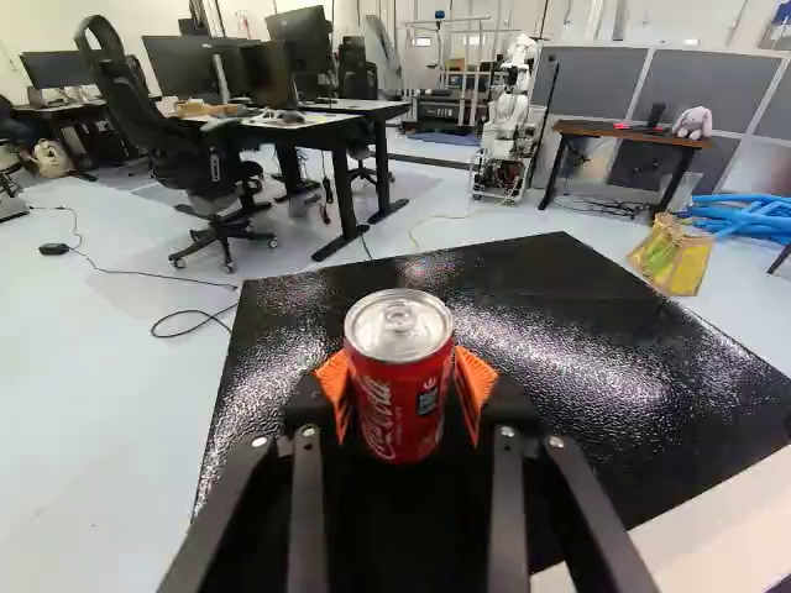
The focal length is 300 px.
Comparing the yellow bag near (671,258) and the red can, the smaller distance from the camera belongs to the red can.
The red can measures 2.0 inches across.
